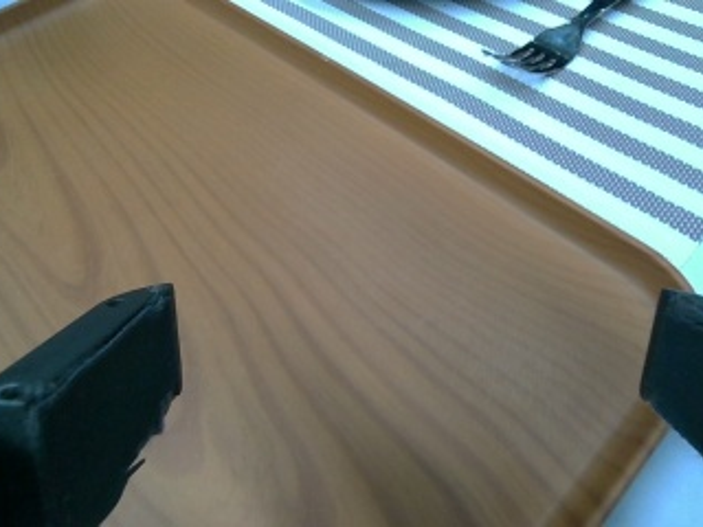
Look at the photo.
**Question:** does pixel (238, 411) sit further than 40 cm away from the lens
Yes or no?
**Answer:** no

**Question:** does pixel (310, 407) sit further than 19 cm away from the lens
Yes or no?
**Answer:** no

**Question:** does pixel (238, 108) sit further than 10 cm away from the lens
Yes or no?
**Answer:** yes

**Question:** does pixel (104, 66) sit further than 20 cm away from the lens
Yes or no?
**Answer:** yes

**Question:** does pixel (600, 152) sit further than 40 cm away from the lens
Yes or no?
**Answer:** no

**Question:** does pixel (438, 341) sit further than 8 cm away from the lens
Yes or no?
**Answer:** yes

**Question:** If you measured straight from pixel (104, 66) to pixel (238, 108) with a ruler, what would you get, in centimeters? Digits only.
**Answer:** 9

